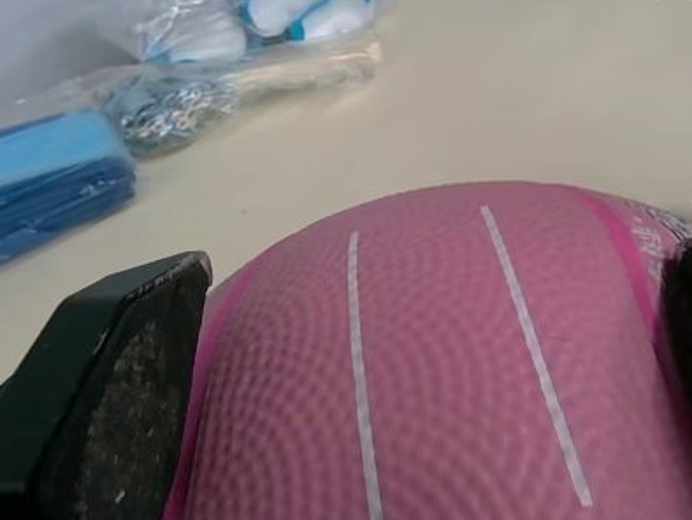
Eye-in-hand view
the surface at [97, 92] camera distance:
0.53 metres.
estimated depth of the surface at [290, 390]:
0.08 metres.
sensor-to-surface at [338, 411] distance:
0.08 metres.
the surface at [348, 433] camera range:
0.08 metres.
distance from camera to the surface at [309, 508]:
0.07 metres.
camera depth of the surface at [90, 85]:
0.54 metres.
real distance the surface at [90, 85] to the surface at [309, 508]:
0.54 metres.
